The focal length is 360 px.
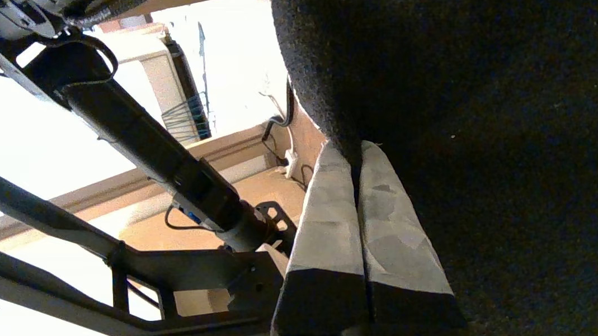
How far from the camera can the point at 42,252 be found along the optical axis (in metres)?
1.523

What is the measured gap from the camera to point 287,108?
1.354m

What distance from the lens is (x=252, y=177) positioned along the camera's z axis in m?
1.599

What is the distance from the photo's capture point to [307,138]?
51.71 inches
